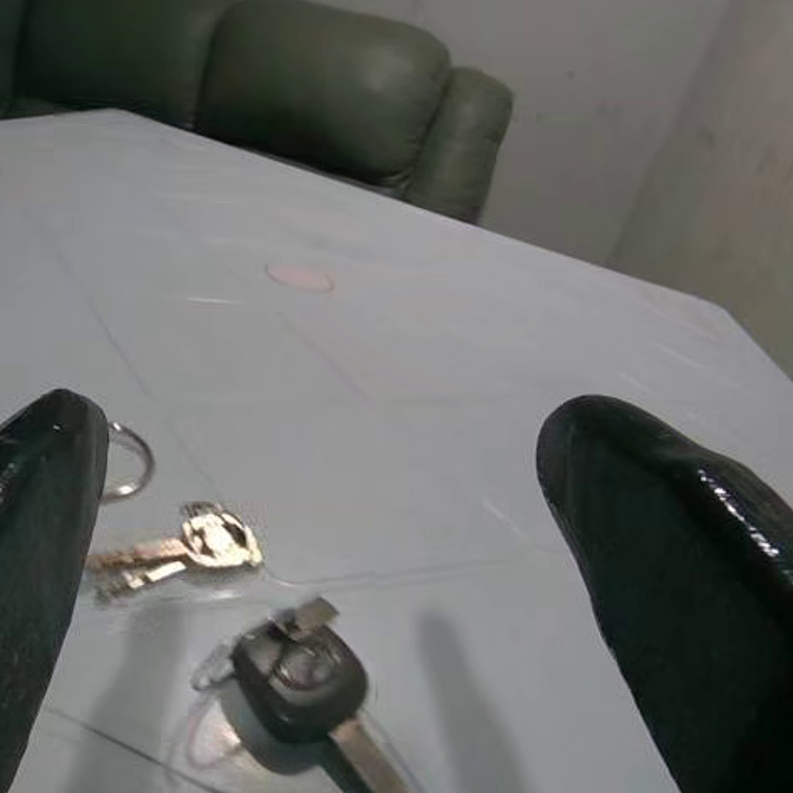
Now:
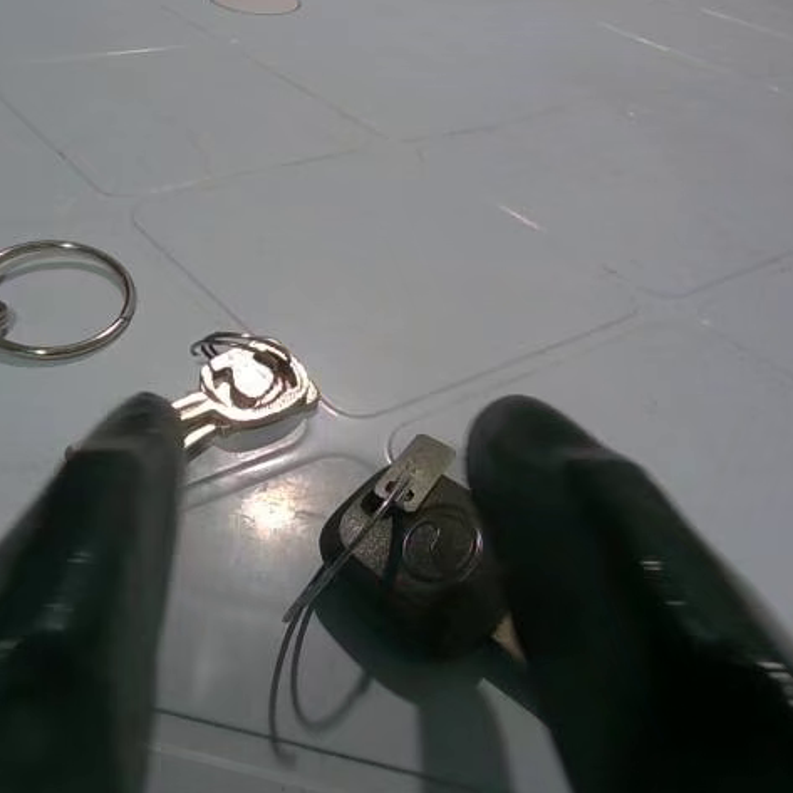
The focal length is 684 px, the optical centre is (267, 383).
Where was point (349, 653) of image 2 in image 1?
[232, 725]
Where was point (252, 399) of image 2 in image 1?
[214, 552]
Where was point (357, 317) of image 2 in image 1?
[306, 516]
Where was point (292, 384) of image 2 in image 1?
[244, 549]
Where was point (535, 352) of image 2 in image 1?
[428, 567]
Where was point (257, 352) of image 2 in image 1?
[225, 522]
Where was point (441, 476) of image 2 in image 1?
[324, 625]
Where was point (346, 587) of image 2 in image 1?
[241, 681]
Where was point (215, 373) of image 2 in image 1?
[194, 530]
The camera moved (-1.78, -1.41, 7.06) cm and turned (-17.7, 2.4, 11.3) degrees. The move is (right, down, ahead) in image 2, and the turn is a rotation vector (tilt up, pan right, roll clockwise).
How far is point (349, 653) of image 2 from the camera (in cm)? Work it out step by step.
Match in image 1: (232, 725)
Lens distortion: small
Without the rotation = (232, 725) rotated by (17.7, -2.4, -11.3) degrees = (250, 494)
Shift in y = 494 - 653 = -159 px
Pixels from centre = 494 - 383 = 111 px
Depth = (focal length * move down - pixels from centre * move ahead) / shift = (684 * (-1.41) - 111 * 7.06) / (-159) = (-964.44 - 783.66) / (-159) = -1748.1 / (-159) = 11.0 cm
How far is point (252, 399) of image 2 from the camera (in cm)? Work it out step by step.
Match in image 1: (214, 552)
Lens distortion: small
Without the rotation = (214, 552) rotated by (17.7, -2.4, -11.3) degrees = (200, 349)
Shift in x = 200 - 252 = -52 px
Pixels from centre = 200 - 267 = -67 px
Depth = (focal length * move right - pixels from centre * move ahead) / shift = (684 * (-1.78) - (-67) * 7.06) / (-52) = (-1217.52 - (-473.02)) / (-52) = -744.5 / (-52) = 14.3 cm
